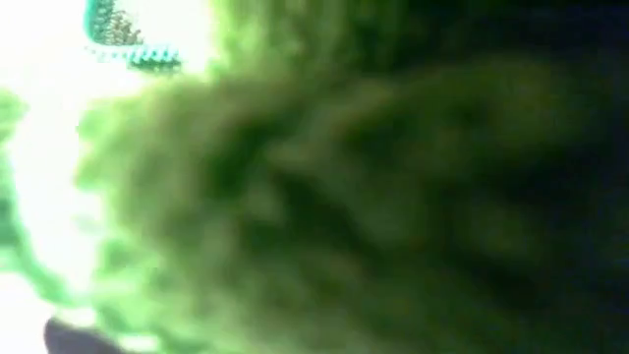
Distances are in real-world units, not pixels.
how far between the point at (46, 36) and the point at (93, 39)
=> 1.7cm
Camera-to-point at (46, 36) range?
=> 11.2cm
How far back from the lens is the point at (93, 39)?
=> 11.2cm
